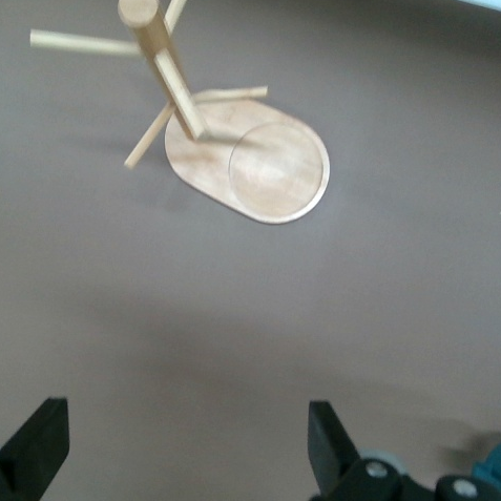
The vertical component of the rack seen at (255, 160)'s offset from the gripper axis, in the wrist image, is 6 inches up.
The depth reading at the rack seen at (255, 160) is 21 inches.
